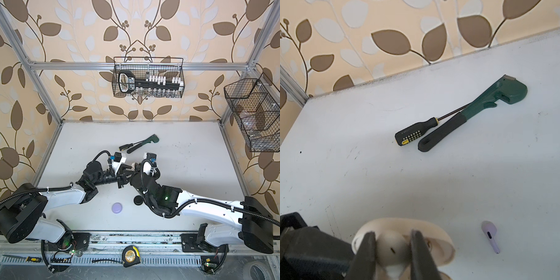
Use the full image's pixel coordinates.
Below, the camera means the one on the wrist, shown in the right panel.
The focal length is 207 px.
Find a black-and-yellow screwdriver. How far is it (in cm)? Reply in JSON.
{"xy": [416, 133], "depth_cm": 41.8}
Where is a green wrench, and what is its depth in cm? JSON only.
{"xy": [470, 112], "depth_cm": 40.1}
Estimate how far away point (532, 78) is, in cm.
40.8
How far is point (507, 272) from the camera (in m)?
0.247
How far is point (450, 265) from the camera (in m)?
0.274
